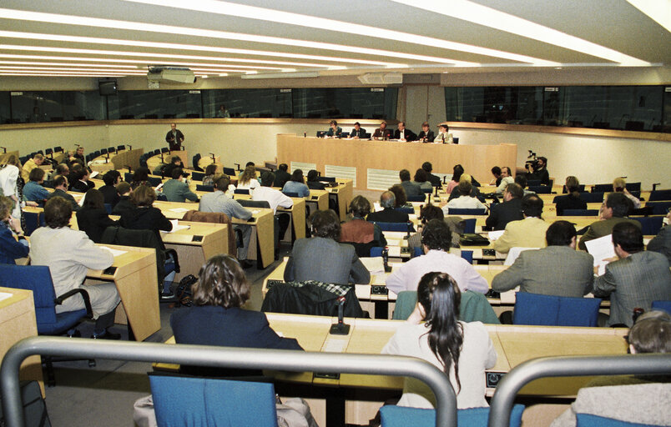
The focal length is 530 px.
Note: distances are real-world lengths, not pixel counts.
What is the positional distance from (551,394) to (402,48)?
6.74 m

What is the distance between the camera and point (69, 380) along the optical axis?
4375 mm

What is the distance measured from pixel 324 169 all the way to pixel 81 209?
32.4ft

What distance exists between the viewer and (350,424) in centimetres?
345

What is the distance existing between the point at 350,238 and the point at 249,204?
2.86 meters

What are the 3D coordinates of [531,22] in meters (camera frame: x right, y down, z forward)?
(2.21, -2.16, 5.95)

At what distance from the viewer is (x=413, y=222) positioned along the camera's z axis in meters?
6.72

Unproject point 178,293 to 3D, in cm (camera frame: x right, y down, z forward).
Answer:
(-176, 89, 591)

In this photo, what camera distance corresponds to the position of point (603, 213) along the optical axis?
5.53m

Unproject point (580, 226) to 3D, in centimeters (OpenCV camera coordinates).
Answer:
(298, 16, 642)

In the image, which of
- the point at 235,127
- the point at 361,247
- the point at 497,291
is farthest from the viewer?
the point at 235,127

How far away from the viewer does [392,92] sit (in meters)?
17.4

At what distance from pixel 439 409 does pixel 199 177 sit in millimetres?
11190

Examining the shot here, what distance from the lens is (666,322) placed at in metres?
2.19

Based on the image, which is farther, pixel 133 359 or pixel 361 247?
pixel 361 247

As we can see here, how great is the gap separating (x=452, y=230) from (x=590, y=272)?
224 centimetres

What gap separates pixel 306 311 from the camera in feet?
11.9

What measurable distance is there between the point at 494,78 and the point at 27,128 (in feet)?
51.4

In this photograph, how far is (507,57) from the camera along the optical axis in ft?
32.8

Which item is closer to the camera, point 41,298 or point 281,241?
point 41,298

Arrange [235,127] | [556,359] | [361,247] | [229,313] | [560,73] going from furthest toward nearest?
[235,127]
[560,73]
[361,247]
[229,313]
[556,359]

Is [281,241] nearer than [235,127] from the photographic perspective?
Yes

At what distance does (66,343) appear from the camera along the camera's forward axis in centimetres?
150
